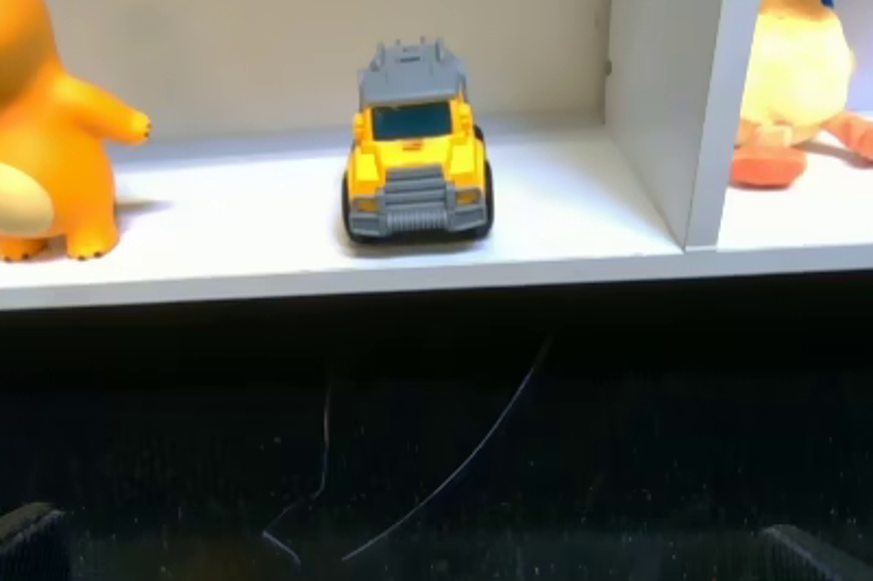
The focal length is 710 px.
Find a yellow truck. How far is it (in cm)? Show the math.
Position in the image: (419, 142)
Endpoints: (350, 143), (483, 137)
Size in pixels = √((483 − 350)² + (143 − 137)²) = 133 px
Physical size ≈ 5.5 cm
Depth = focal length × physical size / size in pixels = 710 × 5.5 / 133 = 29.4 cm
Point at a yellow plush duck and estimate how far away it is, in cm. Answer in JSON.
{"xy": [804, 59], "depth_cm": 31.7}
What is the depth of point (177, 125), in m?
0.474
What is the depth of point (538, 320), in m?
0.414
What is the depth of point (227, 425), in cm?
36.3
